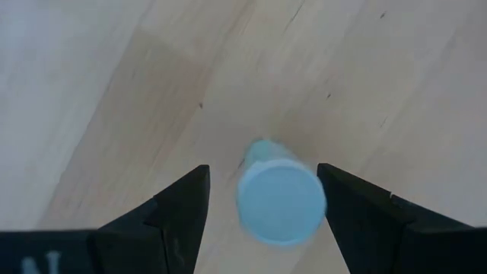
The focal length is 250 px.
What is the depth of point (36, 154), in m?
0.137
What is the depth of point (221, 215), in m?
0.138
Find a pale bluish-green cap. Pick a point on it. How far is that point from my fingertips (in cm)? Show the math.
Where the fingertips would meet: pixel (266, 176), depth: about 10.9 cm
Pale bluish-green cap: pixel (281, 199), depth: about 7.2 cm
Forward = object depth - fingertip depth = 7.2 - 10.9 = -3.7 cm
Right of the fingertips: about 0.1 cm
Down from the fingertips: about 0.1 cm
Straight-line distance = sqrt(forward^2 + right^2 + down^2) = sqrt((-3.7)^2 + 0.1^2 + 0.1^2) = 3.7 cm
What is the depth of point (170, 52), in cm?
12.8
